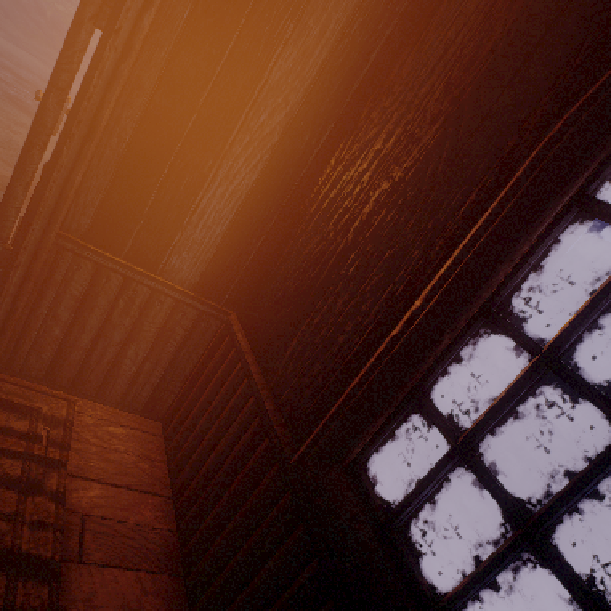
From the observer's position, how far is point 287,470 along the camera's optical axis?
1.92m

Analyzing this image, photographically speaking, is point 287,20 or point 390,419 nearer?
point 390,419

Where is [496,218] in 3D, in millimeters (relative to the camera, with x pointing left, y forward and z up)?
(-555, 1586, 237)

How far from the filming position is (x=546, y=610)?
617cm

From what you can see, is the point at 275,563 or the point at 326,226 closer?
the point at 275,563

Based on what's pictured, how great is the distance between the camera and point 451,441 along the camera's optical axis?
4.76 feet

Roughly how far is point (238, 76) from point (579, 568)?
930 cm

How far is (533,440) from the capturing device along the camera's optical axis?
11.0 meters

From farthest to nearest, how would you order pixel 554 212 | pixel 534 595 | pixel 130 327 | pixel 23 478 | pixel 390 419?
pixel 534 595 → pixel 130 327 → pixel 23 478 → pixel 390 419 → pixel 554 212

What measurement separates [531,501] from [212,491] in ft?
31.0

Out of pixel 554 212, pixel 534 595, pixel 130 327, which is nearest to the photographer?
pixel 554 212

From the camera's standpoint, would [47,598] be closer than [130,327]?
Yes

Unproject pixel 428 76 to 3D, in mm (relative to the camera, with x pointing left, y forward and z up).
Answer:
(-519, 2390, 945)

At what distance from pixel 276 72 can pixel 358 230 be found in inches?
33.5

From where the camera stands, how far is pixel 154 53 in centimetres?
237

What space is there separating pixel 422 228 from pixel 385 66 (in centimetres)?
113

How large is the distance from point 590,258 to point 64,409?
52145mm

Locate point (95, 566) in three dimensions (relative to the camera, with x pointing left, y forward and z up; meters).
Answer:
(0.88, 1.97, -1.10)

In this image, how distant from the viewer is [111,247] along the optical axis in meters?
2.64

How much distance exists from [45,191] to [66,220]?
0.62ft

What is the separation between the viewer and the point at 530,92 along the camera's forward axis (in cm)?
184

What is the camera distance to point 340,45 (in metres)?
2.60

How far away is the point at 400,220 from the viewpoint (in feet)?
6.92
